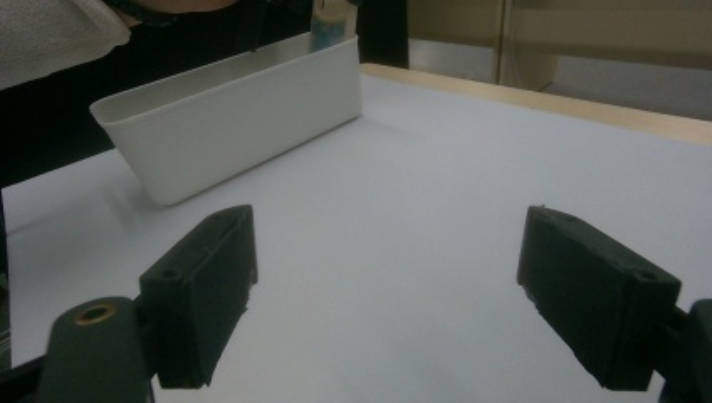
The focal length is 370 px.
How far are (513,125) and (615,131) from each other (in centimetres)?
9.3

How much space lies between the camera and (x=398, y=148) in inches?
15.22

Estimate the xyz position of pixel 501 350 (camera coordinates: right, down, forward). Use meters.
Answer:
(0.079, 0.080, 0.196)

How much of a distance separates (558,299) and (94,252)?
0.36 meters

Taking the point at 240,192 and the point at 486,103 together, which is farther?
the point at 486,103

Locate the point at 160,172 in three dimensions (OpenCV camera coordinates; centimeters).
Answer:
(-18.0, -2.7, 33.5)

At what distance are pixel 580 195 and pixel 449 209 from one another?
102 mm

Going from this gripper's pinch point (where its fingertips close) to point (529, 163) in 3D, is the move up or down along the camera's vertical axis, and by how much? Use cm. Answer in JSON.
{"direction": "up", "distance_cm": 4.1}

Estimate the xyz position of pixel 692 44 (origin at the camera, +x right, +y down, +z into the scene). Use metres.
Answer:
(1.128, -0.525, 1.218)

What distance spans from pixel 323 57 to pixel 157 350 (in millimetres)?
366

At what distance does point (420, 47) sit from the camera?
2571 millimetres

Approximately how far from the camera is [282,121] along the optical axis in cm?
38.7

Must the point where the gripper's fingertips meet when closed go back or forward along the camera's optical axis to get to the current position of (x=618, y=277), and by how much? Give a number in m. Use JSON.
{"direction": "back", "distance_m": 0.046}

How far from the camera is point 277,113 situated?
37.9 cm

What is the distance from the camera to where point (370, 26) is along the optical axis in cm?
116.5

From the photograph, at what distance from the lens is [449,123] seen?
1.360 feet

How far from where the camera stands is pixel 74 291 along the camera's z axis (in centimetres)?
28.1

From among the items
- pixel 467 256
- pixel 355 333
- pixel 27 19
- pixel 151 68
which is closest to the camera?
pixel 355 333

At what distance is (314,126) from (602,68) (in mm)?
2258

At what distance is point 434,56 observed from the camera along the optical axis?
261.1 cm

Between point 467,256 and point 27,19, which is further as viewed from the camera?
point 27,19

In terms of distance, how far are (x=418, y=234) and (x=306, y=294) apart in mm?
95

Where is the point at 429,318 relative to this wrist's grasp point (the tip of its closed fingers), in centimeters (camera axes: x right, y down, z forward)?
(3.5, 6.4, 10.6)

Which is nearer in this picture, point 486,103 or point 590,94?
point 486,103

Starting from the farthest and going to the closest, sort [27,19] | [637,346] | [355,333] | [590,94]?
[590,94] → [27,19] → [355,333] → [637,346]

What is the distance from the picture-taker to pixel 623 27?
1.32 meters

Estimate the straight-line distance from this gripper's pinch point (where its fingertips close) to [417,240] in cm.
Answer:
16.5
